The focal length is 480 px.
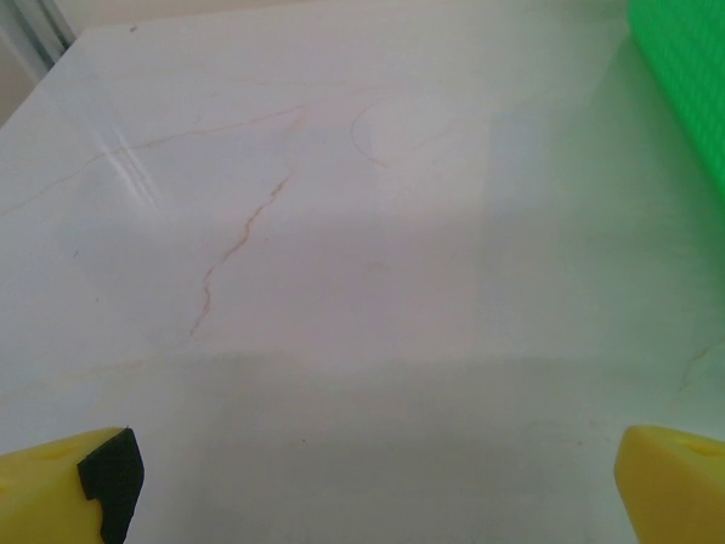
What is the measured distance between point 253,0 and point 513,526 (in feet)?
1.361

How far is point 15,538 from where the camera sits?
65mm

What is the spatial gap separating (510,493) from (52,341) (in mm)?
190

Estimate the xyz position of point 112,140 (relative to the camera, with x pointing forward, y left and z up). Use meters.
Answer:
(0.295, 0.155, 0.081)

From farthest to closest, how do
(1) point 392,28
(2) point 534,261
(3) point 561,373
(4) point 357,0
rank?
(4) point 357,0 > (1) point 392,28 > (2) point 534,261 > (3) point 561,373

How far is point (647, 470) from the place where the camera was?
83 millimetres

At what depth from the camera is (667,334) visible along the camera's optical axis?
0.550ft

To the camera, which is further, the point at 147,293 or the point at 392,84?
the point at 392,84

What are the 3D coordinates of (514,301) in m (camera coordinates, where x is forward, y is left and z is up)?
(0.185, -0.059, -0.012)

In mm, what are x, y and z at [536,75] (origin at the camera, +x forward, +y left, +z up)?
(280, -103, 116)

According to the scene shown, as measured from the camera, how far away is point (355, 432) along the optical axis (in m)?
0.161

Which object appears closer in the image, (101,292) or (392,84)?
(101,292)

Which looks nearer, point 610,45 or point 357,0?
point 610,45

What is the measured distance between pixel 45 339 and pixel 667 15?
325 millimetres

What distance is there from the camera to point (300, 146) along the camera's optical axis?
0.872ft

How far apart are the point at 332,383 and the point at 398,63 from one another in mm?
225

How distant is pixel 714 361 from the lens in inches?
6.26

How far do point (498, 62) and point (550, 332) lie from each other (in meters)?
0.195

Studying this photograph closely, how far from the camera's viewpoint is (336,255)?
8.33 inches

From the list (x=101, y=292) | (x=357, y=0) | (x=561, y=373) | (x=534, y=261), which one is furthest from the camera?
(x=357, y=0)

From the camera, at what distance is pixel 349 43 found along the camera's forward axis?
33.6 centimetres

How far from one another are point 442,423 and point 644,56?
251 millimetres

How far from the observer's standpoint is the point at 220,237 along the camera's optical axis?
0.749ft
